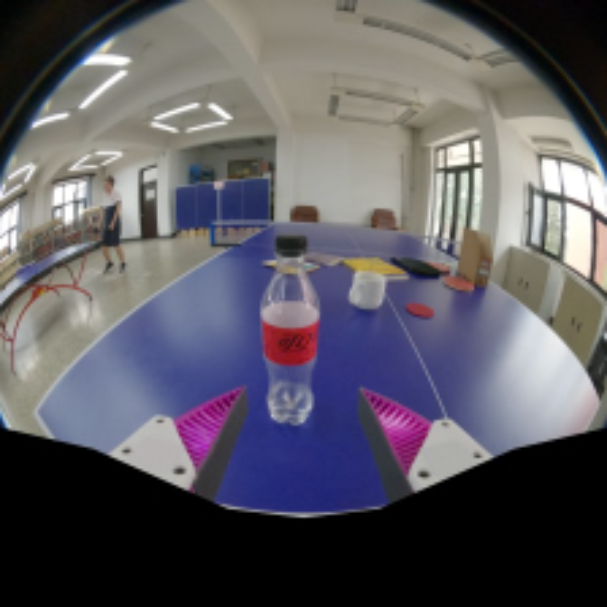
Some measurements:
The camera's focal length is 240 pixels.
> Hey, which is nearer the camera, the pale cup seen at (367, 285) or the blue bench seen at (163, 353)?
blue bench
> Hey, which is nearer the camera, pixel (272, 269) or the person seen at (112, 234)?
pixel (272, 269)
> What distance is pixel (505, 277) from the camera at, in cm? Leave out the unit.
258.6
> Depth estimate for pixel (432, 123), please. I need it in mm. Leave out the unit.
3924
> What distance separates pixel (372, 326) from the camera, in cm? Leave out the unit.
55.8
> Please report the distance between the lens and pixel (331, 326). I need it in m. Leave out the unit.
0.556
